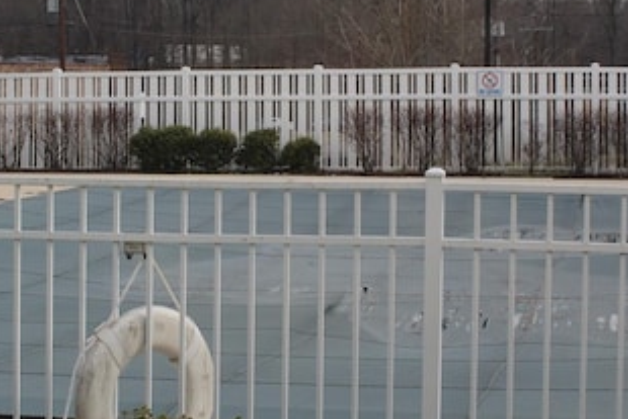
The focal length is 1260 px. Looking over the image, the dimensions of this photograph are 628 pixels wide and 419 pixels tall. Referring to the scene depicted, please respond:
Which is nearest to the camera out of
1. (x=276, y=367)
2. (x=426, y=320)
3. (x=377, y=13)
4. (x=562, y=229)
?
(x=426, y=320)

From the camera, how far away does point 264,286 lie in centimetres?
927

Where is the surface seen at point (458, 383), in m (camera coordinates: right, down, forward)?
(0.71, 0.85, 6.23)

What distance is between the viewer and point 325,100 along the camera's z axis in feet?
63.8

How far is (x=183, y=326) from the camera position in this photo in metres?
3.85

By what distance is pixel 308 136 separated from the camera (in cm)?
1963

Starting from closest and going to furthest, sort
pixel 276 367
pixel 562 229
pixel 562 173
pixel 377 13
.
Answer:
pixel 276 367
pixel 562 229
pixel 562 173
pixel 377 13

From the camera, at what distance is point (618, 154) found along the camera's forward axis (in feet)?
62.6

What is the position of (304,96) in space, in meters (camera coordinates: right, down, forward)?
(-0.14, -1.77, 19.53)

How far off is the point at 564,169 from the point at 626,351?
40.9 feet

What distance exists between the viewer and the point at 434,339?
11.7 ft

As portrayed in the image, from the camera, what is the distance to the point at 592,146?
19.1 meters

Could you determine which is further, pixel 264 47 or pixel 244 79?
pixel 264 47

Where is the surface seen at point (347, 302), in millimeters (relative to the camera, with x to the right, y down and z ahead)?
(226, 630, 8596)

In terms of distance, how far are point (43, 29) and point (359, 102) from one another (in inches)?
820

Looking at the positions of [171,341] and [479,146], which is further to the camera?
[479,146]

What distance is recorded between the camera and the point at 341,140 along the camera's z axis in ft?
64.2

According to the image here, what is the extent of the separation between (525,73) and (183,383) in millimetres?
15626

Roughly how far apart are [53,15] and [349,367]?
101 ft

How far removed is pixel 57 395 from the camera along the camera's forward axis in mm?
6136

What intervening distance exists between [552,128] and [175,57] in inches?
863

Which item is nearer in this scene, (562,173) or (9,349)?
(9,349)

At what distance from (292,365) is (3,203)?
749 centimetres
